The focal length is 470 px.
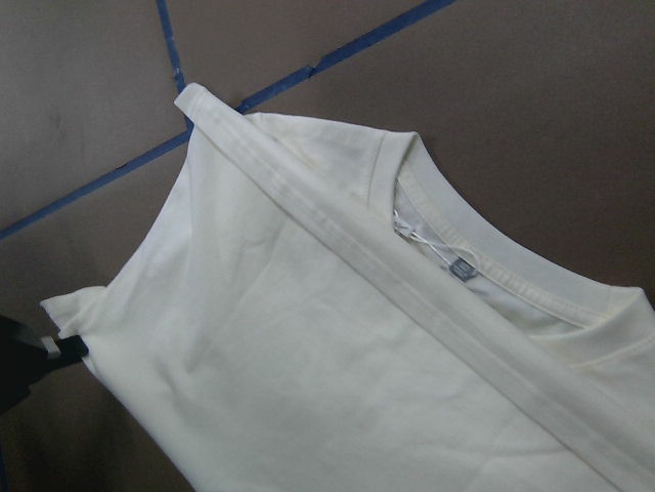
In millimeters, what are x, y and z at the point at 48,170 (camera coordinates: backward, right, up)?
(-513, -305, 80)

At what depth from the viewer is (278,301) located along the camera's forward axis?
0.373 m

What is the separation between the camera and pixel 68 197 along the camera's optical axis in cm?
49.7

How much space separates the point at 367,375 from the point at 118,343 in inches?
9.65

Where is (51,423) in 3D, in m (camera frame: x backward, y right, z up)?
(-0.515, -0.303, -0.196)

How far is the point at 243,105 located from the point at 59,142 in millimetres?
246

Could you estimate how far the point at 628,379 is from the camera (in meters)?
0.267

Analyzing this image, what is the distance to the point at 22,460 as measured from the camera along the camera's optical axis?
1.777 feet

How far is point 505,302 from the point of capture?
298 millimetres

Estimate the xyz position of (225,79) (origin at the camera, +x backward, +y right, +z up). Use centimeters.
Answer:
(-39.6, -8.6, 13.8)

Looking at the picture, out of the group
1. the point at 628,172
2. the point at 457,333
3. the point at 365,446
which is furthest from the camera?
the point at 365,446

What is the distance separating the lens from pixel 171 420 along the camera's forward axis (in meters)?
0.407

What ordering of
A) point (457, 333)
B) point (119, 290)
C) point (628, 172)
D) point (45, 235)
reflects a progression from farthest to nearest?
point (45, 235) → point (119, 290) → point (457, 333) → point (628, 172)

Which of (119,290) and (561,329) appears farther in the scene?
(119,290)

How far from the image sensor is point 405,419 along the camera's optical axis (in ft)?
1.066

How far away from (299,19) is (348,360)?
10.22 inches

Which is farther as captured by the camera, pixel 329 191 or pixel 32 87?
pixel 32 87

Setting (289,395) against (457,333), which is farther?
(289,395)

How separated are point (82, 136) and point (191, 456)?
0.331 metres

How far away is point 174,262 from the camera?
1.355 ft

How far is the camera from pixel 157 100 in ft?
1.423

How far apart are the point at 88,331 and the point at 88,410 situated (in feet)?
0.323

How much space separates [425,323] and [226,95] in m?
0.245
